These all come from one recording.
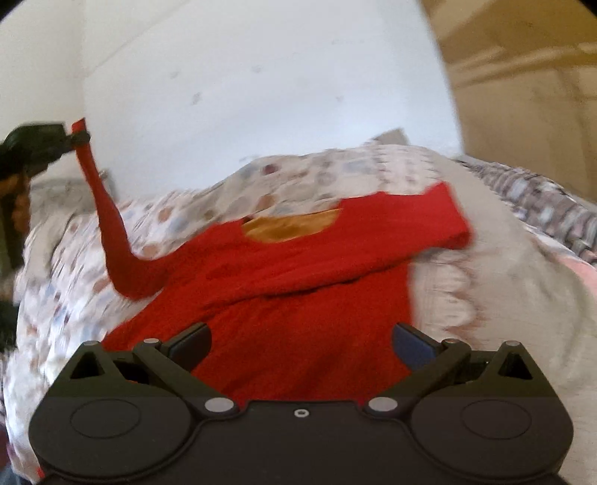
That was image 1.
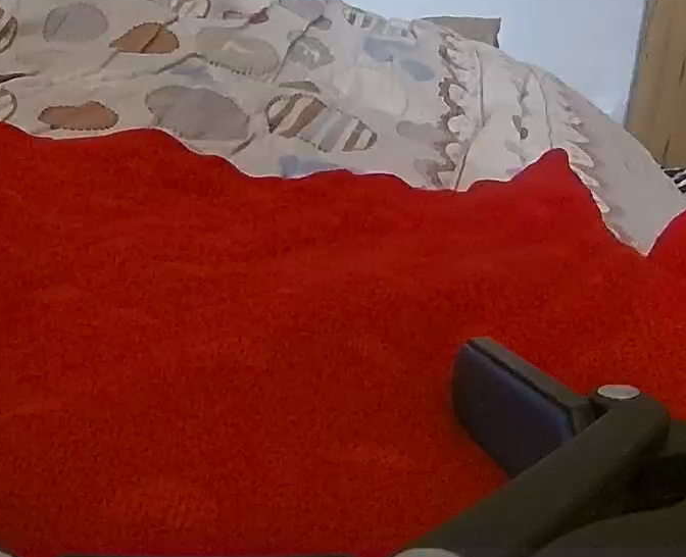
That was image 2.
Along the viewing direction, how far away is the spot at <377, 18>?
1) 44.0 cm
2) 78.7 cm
2) 78.7 cm
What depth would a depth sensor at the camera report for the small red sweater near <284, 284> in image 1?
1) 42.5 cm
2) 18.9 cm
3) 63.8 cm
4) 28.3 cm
4) 28.3 cm
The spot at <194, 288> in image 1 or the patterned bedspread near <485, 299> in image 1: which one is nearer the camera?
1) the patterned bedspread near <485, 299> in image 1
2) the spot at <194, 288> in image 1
1) the patterned bedspread near <485, 299> in image 1
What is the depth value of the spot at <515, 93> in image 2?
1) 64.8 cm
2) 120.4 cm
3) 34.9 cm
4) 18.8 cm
1) 64.8 cm
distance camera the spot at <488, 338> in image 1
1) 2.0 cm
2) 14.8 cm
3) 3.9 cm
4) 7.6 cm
2) 14.8 cm
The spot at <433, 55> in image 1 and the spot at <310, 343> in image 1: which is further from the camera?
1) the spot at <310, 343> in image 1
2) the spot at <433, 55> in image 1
2) the spot at <433, 55> in image 1
